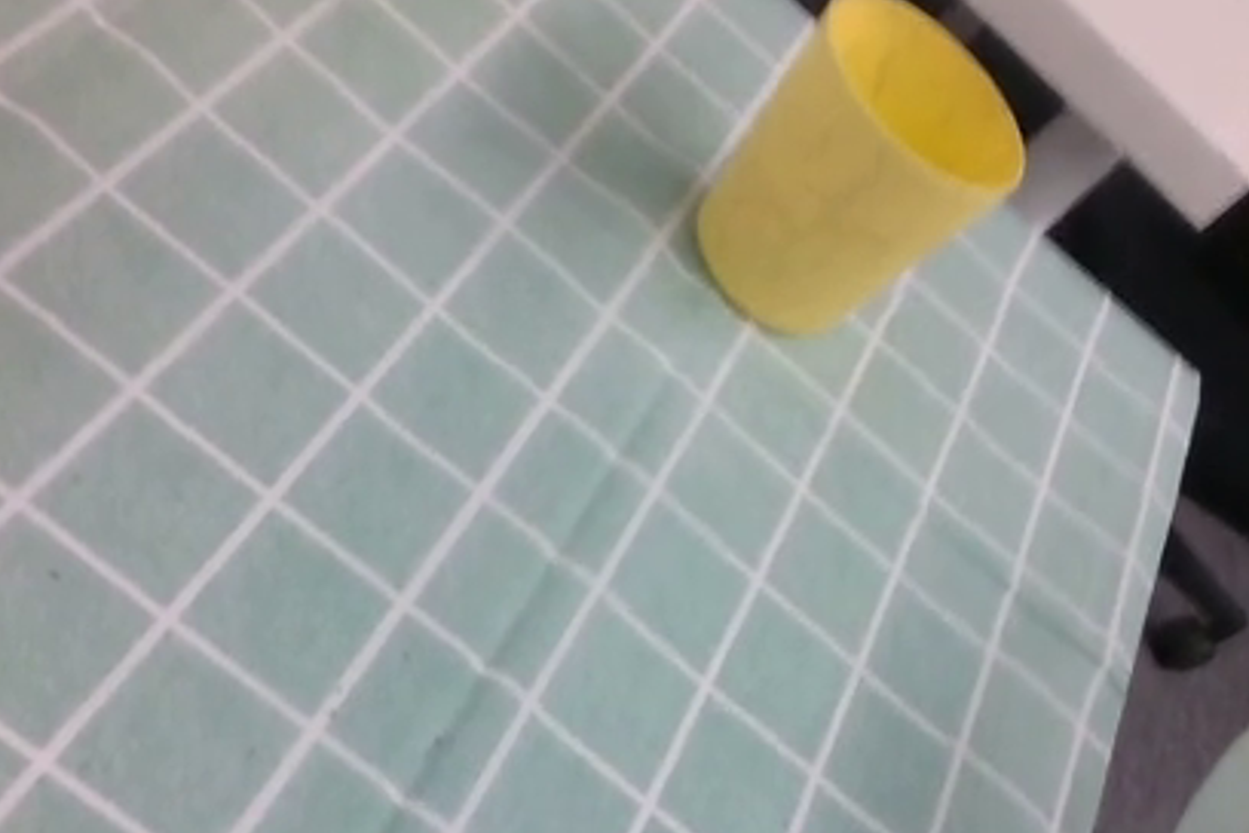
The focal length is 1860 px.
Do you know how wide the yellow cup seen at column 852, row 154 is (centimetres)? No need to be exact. 7 cm
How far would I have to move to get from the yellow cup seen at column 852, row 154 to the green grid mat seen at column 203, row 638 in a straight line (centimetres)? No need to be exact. 24 cm
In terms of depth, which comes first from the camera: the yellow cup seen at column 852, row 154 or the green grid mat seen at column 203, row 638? The green grid mat
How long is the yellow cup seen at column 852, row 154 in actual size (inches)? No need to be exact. 4 in
